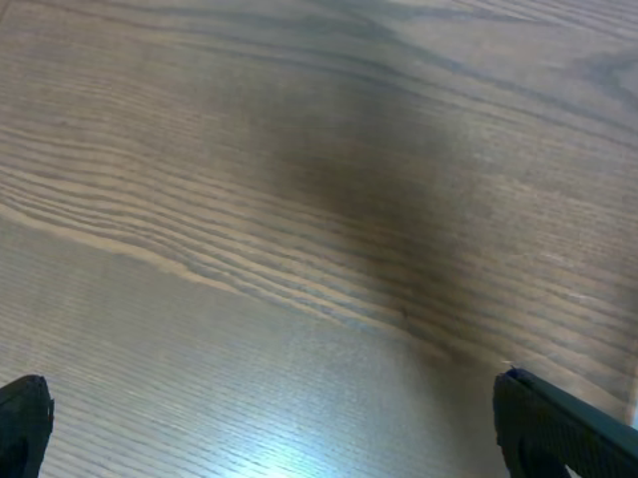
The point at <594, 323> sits 32.0 centimetres from the camera.
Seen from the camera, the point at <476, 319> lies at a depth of 32.0 centimetres.
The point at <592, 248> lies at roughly 33.2 centimetres from the camera.
